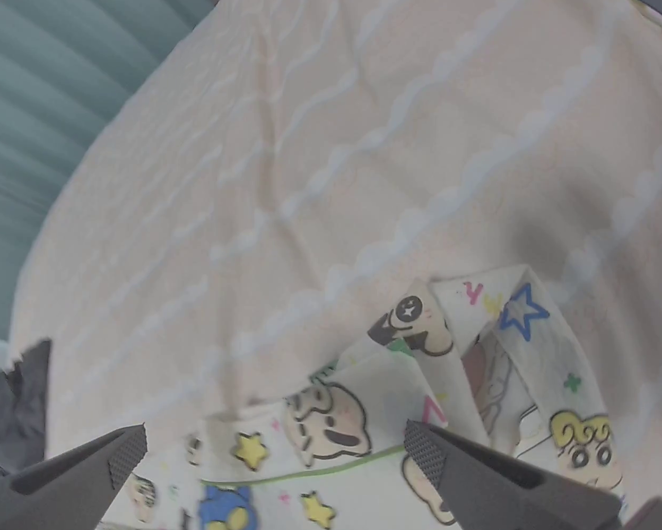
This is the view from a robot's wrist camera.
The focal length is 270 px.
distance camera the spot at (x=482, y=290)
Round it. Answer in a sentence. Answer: Seen from the camera, the spot at (x=482, y=290) lies at a depth of 5 inches.
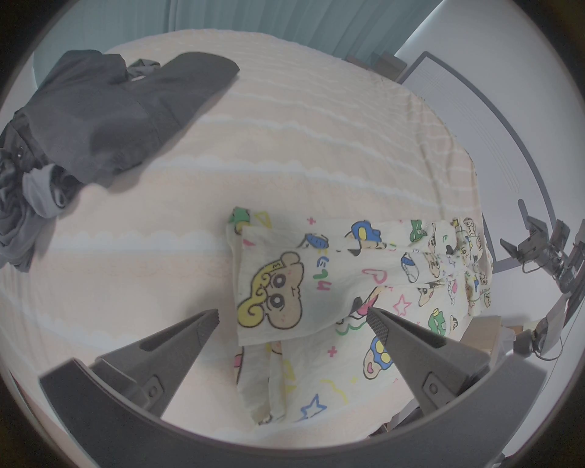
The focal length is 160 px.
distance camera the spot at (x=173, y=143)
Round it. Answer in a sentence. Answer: Seen from the camera, the spot at (x=173, y=143) lies at a depth of 5 inches.
